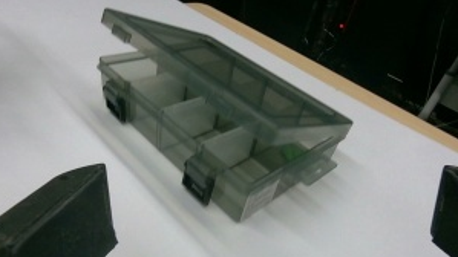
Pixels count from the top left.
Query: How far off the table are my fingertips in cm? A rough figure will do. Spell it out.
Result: Eleven centimetres
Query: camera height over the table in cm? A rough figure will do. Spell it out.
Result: Nineteen centimetres
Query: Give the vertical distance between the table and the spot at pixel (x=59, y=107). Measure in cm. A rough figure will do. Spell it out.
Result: Zero centimetres
